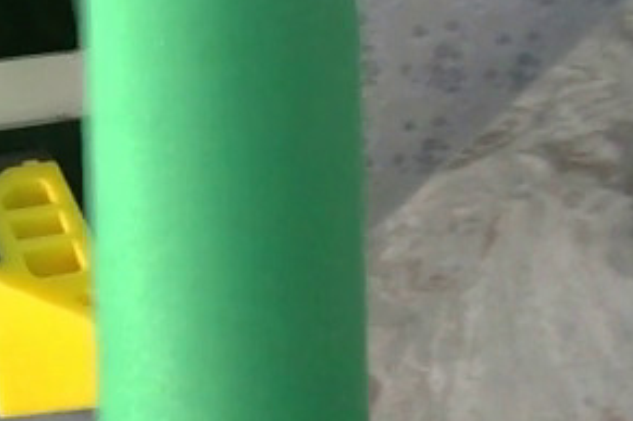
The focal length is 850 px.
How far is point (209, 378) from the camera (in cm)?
5.3
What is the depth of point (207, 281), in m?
0.053
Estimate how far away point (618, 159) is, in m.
0.597
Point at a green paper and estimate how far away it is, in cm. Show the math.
Position in the image: (217, 1)
Edge pixels: (95, 278), (361, 263)
Span in the image = sqrt((361 - 95)^2 + (278 - 263)^2) = 266 px
True span: about 1.8 cm
Distance from the camera = focal length * true span / span in the image = 850 * 1.8 / 266 = 5.8 cm
